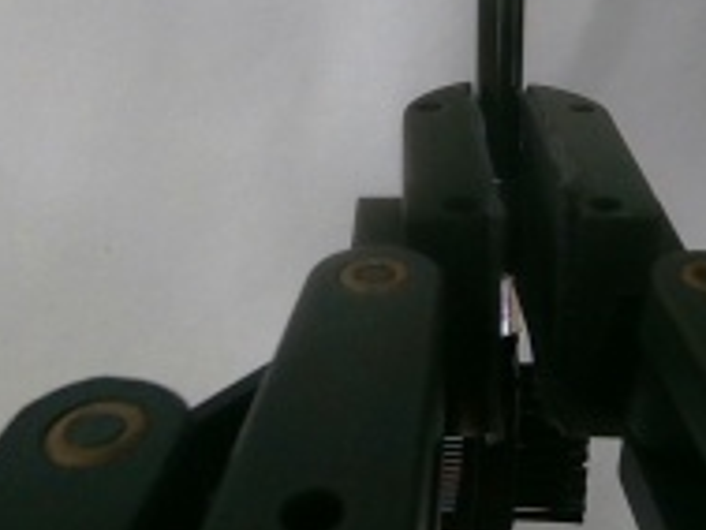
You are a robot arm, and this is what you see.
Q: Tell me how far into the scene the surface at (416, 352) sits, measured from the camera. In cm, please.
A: 7.2 centimetres.
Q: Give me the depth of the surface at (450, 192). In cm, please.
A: 9.5 centimetres.
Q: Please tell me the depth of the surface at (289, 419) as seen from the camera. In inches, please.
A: 2.6 inches.
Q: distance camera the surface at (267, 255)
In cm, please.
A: 16.4 centimetres.
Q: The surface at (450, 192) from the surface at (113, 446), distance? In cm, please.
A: 4.7 centimetres.
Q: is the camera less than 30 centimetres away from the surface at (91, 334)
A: Yes.
